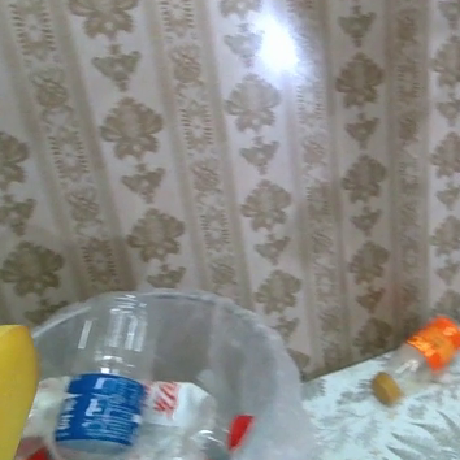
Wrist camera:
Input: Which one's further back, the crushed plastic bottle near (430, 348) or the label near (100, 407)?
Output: the crushed plastic bottle
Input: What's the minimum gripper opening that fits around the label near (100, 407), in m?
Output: 0.059 meters
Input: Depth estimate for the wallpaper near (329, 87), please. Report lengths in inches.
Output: 24.6 inches
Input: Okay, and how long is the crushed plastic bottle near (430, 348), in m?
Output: 0.156 meters
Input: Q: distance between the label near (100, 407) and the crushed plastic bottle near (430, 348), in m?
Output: 0.483 meters
